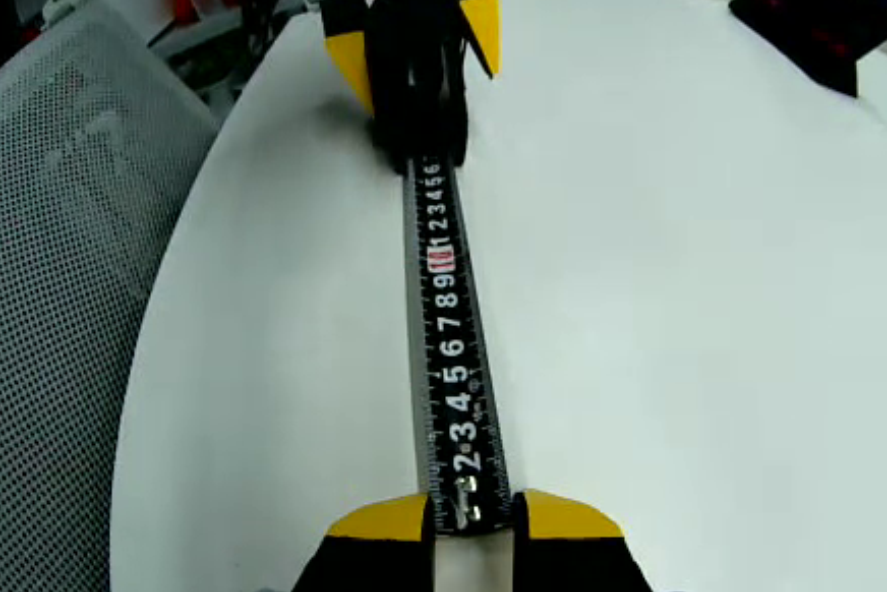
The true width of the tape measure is 2.5 cm.
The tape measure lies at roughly 11.8 cm from the camera.
